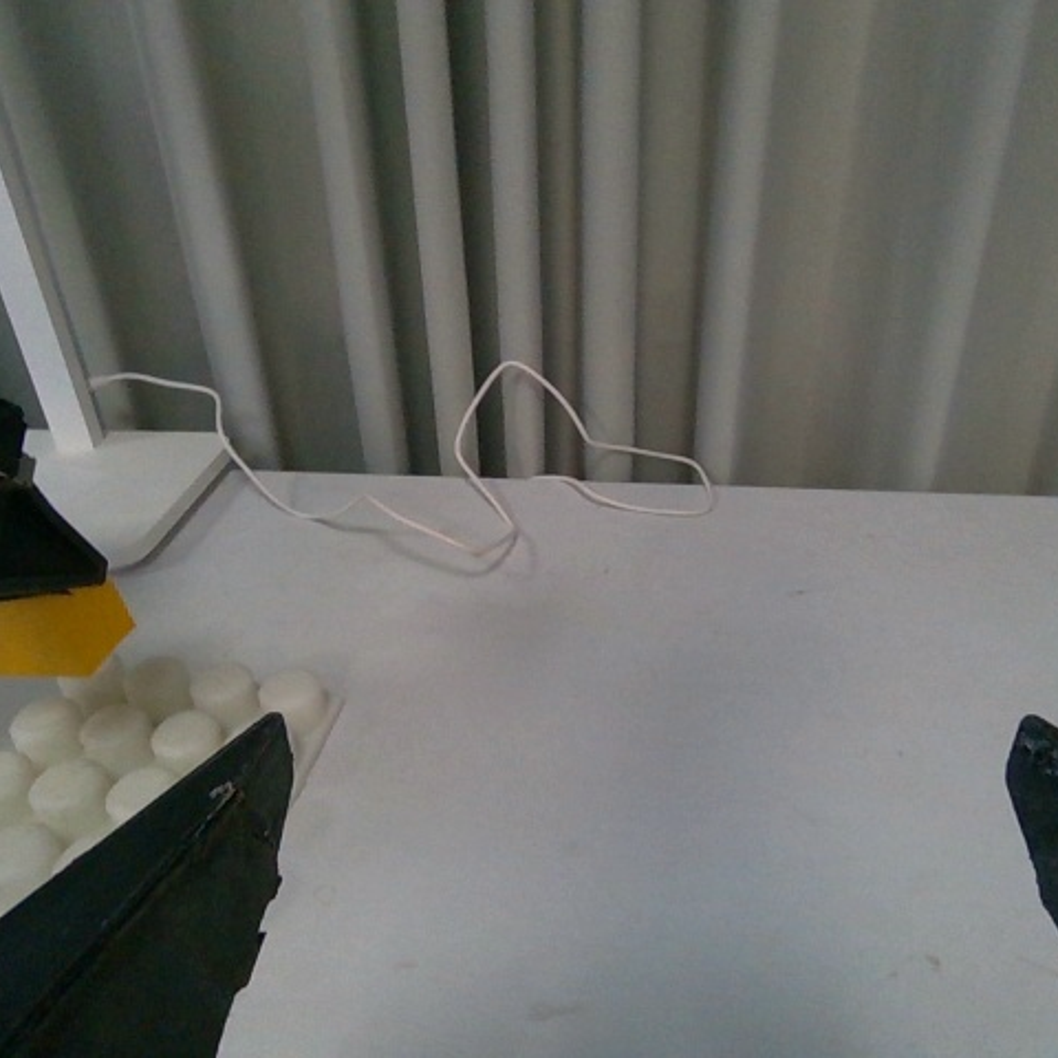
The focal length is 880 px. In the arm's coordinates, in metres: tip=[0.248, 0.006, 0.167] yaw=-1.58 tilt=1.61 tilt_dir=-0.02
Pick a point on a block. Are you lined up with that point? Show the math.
Block: at (29, 629)
Where the gripper would land, going straight down: below the picture
Gap right in the picture ≈ -0.193 m
Gap up in the picture ≈ 0.172 m
Picture right, in the arm's axes = (cos(yaw), sin(yaw)) = (cos(-1.58), sin(-1.58)) = (-0.009, -1.000)
Picture up, in the arm's axes = (-sin(yaw), cos(yaw)) = (1.000, -0.009)
Move = gap right * picture right + gap up * picture up = -0.193 * (-0.009, -1.000) + 0.172 * (1.000, -0.009) = (0.174, 0.191) m
New position = tip + move = (0.248, 0.006) + (0.174, 0.191) = (0.422, 0.197) m
Length of the move = sqrt(0.174^2 + 0.191^2) = 0.258 m
Lined up (within 0.02 m)? 0.258 >= 0.02, so no
